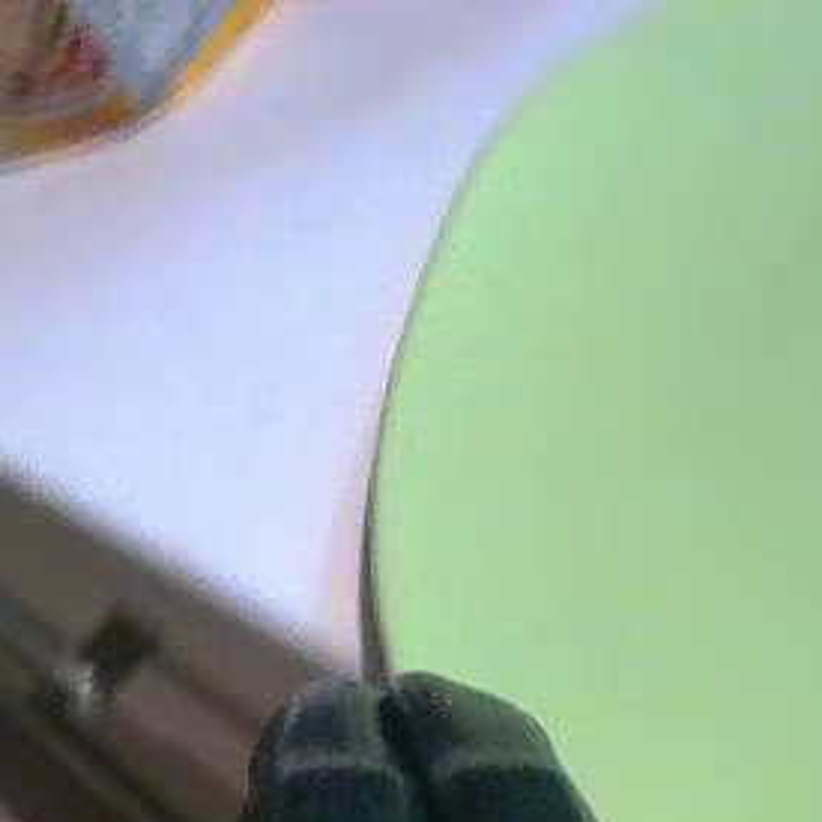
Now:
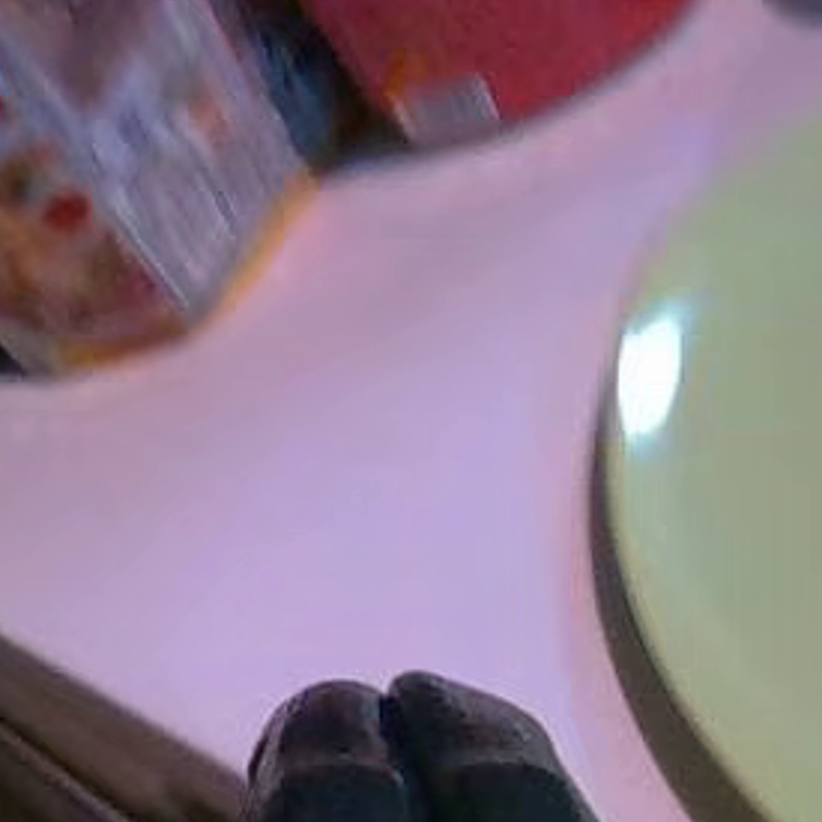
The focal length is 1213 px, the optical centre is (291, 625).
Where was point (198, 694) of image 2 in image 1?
[102, 463]
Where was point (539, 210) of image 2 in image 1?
[523, 2]
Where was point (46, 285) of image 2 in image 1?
out of view
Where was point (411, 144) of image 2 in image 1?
out of view
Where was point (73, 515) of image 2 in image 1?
out of view
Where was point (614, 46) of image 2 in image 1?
out of view
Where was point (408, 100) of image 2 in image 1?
out of view
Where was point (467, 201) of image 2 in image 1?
out of view
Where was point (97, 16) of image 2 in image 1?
out of view
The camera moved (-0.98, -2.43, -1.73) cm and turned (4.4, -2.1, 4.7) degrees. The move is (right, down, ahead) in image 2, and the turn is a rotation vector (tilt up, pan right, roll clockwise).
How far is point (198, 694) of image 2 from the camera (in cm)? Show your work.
In image 1: (102, 463)
Lens distortion: small
Corrected for the turn = (102, 463) rotated by (-4.4, 2.1, -4.7) degrees = (140, 572)
Parallax in y = 572 − 694 = -122 px
Pixels from centre = 572 − 625 = -53 px
Depth = (focal length × move down − pixels from centre × move ahead) ÷ parallax = (1213 × (-2.43) − (-53) × (-1.73)) ÷ (-122) = (-2947.59 − 91.69) ÷ (-122) = -3039.28 ÷ (-122) = 24.9 cm
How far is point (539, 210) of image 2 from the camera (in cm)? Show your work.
In image 1: (523, 2)
Lens distortion: too large to triangulate
Depth ≈ 31.9 cm
